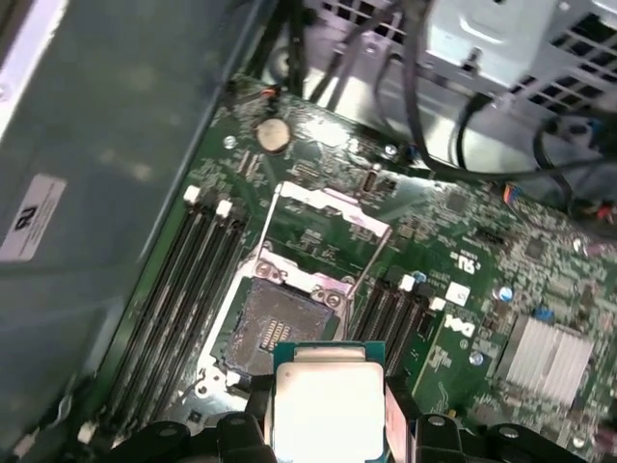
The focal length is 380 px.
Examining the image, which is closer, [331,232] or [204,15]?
[204,15]

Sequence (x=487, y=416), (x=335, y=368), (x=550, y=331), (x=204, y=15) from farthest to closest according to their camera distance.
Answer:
(x=550, y=331)
(x=487, y=416)
(x=204, y=15)
(x=335, y=368)

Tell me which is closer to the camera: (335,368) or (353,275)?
(335,368)

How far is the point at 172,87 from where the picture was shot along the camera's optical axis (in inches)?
7.05

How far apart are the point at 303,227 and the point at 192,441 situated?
0.495 ft

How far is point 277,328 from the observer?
0.762ft

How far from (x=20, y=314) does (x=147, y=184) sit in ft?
0.273

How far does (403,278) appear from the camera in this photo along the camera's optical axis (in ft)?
0.721

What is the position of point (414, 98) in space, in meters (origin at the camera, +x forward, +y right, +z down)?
(0.186, 0.052, -0.067)

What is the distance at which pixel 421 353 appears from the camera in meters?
0.210

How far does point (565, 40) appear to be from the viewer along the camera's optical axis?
0.633 feet

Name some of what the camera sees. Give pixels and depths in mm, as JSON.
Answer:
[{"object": "open motherboard socket", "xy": [281, 323], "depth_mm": 232}, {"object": "single motherboard", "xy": [463, 242], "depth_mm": 241}]

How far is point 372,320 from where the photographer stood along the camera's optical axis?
0.233 meters

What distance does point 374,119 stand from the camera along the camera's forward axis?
0.840ft

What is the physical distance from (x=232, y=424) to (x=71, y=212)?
100 millimetres

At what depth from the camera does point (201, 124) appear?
23.4cm

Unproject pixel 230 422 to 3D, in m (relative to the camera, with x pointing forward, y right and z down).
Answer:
(0.106, -0.021, 0.052)

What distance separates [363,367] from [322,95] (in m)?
0.181
